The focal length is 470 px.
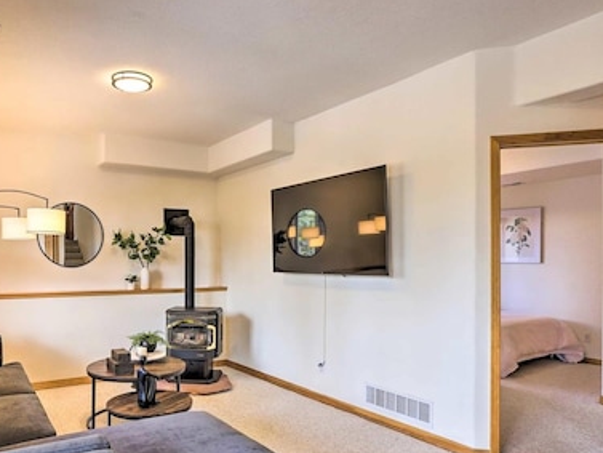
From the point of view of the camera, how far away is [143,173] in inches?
209

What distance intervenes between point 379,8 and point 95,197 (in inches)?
143

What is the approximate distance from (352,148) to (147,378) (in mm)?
2521

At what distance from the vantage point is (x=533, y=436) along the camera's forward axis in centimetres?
355

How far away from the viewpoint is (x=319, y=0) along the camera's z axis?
2.56 meters

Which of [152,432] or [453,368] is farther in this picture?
[453,368]

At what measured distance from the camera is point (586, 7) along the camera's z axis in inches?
112

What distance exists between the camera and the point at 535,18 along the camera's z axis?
115 inches

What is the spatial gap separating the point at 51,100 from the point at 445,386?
3767 millimetres

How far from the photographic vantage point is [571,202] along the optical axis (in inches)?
271

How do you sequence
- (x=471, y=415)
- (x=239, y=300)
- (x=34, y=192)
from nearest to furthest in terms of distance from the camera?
(x=471, y=415) < (x=34, y=192) < (x=239, y=300)

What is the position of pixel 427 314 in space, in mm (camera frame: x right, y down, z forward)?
(883, 648, 3486)

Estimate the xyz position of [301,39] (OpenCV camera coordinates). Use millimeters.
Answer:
(-26, -1121, 2979)

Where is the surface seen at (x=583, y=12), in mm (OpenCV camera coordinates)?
(1474, -1130, 2891)

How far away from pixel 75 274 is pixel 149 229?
99 cm

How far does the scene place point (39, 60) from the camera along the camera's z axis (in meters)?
2.98

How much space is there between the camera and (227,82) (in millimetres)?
3589

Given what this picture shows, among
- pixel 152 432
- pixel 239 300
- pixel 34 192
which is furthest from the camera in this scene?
pixel 239 300

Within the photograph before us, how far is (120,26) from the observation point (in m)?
2.65

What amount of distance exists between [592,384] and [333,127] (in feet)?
12.4

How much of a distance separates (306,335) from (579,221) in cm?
434

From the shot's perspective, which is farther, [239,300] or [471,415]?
[239,300]
